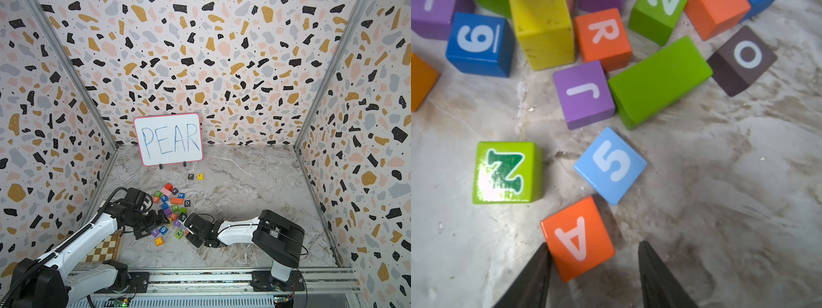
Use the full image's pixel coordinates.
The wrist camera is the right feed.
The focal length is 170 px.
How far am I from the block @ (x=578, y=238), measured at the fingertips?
roughly 17 mm
